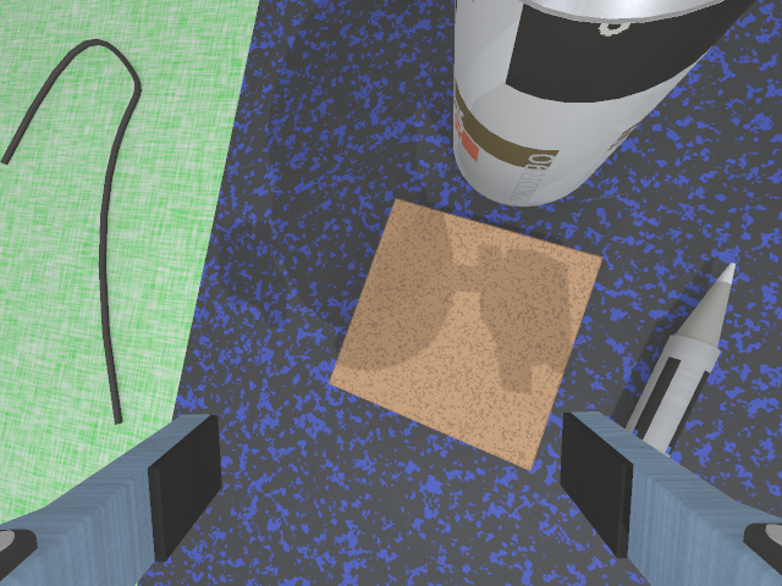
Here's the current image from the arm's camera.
The hand-frame displacement from the fingertips to the marker @ column 682, row 371 is 0.121 metres right, 0.008 metres up and 0.043 metres forward.
Seen from the hand camera, aiming at the box @ column 466, row 329 calls for a shift up.
The range from the camera to the box @ column 466, row 329 is 0.135 metres.
To line the gripper up with the can @ column 566, row 84, it should move 0.045 metres right and 0.098 metres up.
From the look of it, the can @ column 566, row 84 is 0.081 metres from the camera.
